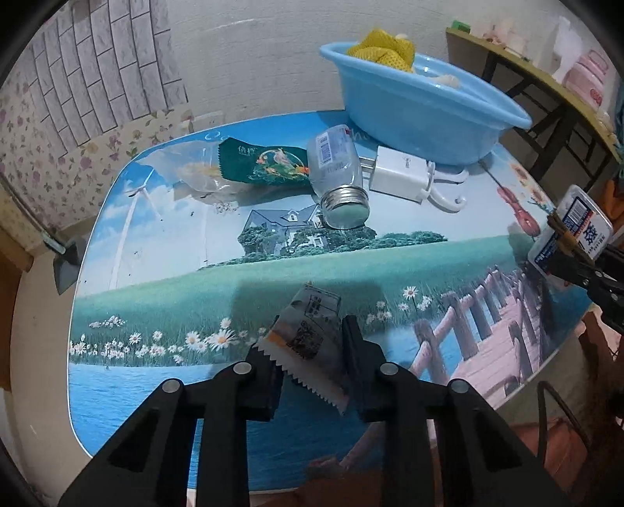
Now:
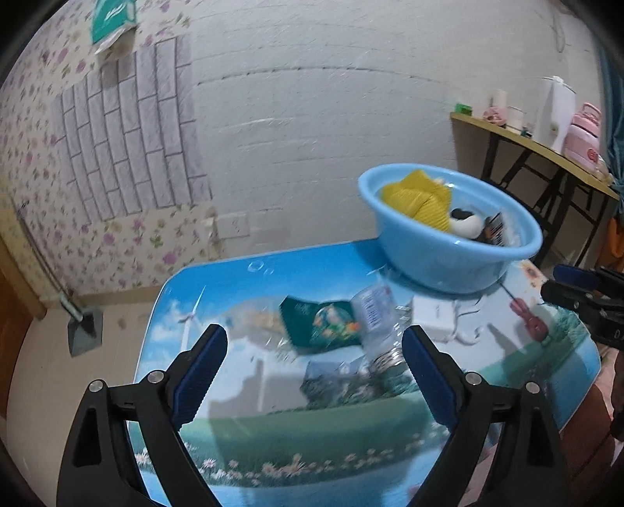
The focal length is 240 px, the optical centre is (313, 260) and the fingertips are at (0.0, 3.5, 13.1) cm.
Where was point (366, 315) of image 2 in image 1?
[318, 154]
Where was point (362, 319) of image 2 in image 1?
[314, 160]
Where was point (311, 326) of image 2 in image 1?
[252, 164]
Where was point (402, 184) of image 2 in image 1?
[364, 44]
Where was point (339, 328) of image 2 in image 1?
[285, 167]
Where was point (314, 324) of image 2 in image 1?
[257, 162]
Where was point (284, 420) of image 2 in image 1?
[215, 275]
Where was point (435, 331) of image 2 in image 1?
[402, 181]
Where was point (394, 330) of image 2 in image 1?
[348, 166]
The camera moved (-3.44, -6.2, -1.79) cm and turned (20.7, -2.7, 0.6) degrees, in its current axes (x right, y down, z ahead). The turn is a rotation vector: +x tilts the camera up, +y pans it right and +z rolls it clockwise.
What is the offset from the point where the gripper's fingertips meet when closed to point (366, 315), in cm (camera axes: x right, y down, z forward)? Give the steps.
In image 1: (318, 154)
Lens distortion: too large to triangulate
Depth by eye: about 19.9 cm
Right of the camera: about 4.6 cm
Down from the camera: about 4.8 cm
Offset = (right, down, depth) - fingertips = (4.6, 4.8, 19.9) - (0.0, 3.5, 13.1) = (4.6, 1.3, 6.8) cm
Between the fingers? no
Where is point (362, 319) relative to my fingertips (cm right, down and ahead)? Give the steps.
In image 1: (314, 160)
Lens distortion: too large to triangulate
Depth by eye: about 20.0 cm
Right of the camera: about 4.3 cm
Down from the camera: about 5.1 cm
Offset = (right, down, depth) - fingertips = (4.3, 5.1, 20.0) - (0.0, 3.5, 13.1) = (4.3, 1.6, 6.9) cm
Between the fingers? no
